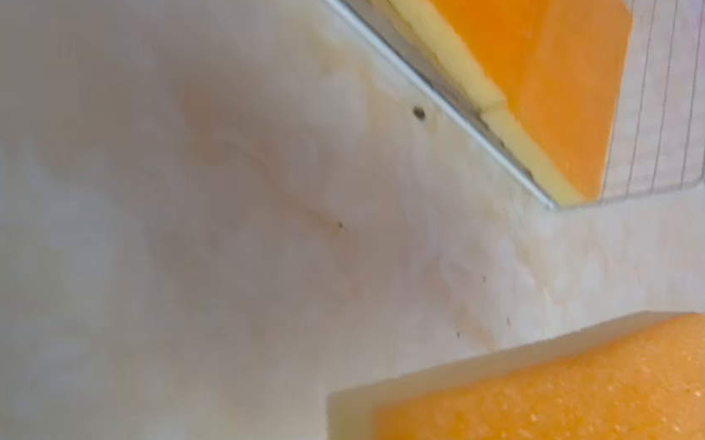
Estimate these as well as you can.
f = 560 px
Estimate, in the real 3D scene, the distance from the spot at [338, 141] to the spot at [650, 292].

270 millimetres.

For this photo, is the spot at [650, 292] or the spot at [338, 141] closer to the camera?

The spot at [338, 141].

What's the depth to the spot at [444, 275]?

242 millimetres.

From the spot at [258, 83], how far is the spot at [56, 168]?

68 millimetres.

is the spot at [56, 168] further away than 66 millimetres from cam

Yep.

